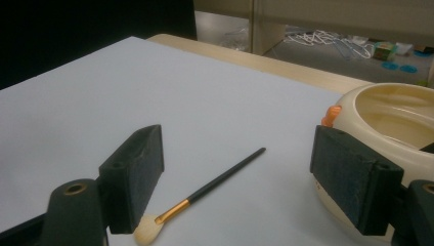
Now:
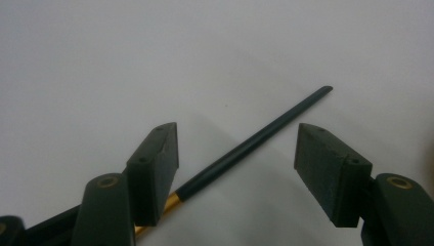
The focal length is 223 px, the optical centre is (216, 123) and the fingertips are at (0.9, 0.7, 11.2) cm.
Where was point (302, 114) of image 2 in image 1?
[252, 160]
